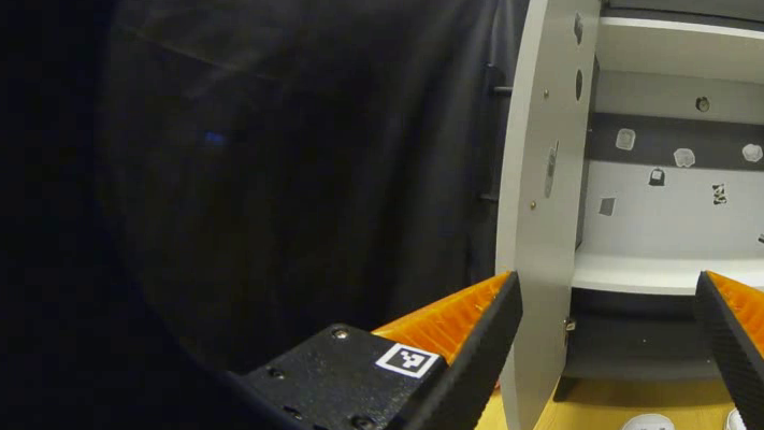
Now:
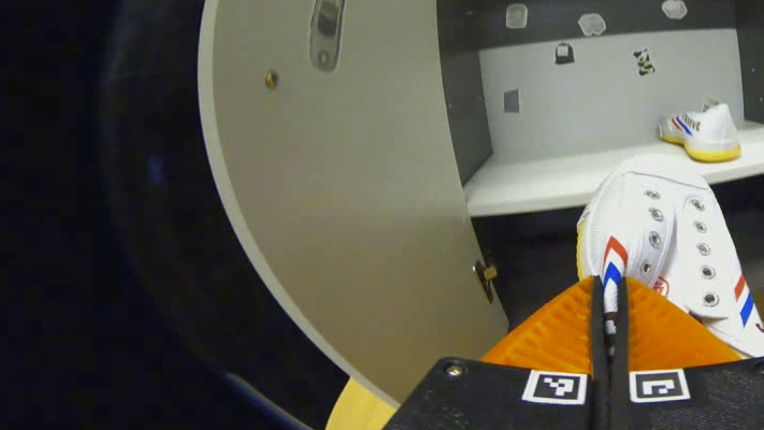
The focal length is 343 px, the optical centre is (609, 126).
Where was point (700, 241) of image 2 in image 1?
hidden
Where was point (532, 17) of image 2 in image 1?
[637, 143]
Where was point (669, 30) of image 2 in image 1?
[745, 170]
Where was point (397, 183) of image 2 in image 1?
[552, 264]
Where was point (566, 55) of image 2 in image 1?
[659, 179]
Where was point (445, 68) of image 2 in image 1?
hidden
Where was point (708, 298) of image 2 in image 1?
hidden
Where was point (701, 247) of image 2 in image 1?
hidden
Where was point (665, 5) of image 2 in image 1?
[745, 149]
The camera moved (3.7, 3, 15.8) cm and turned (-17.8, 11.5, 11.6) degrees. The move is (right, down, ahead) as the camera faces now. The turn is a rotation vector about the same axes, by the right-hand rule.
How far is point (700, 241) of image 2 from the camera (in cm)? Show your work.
In image 1: hidden, so can't triangulate
Depth ≈ 18.5 cm
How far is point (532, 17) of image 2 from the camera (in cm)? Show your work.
In image 1: (637, 143)
Lens distortion: too large to triangulate
Depth ≈ 61.5 cm
